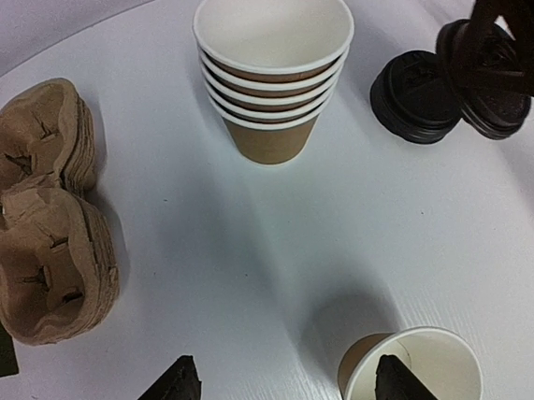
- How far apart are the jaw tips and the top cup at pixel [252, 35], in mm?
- About 172 mm.
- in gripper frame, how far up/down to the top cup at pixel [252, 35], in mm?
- Up by 109 mm.
